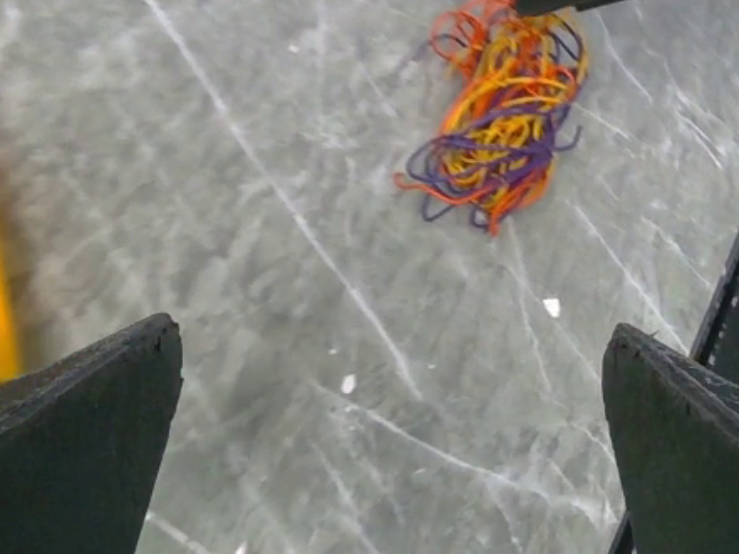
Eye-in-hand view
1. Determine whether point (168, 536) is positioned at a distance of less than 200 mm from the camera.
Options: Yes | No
No
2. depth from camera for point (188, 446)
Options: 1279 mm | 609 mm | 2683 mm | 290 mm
290 mm
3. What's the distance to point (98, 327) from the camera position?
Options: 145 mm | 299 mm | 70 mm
299 mm
